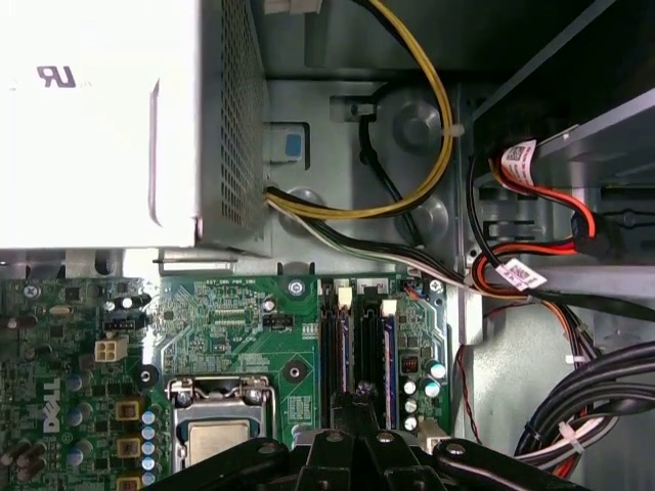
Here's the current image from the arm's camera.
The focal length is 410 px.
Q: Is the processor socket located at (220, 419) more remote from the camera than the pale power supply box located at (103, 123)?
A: yes
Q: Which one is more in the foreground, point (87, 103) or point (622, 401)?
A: point (87, 103)
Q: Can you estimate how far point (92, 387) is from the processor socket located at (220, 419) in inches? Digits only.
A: 2.6
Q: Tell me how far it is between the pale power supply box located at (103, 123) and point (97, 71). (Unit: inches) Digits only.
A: 0.4
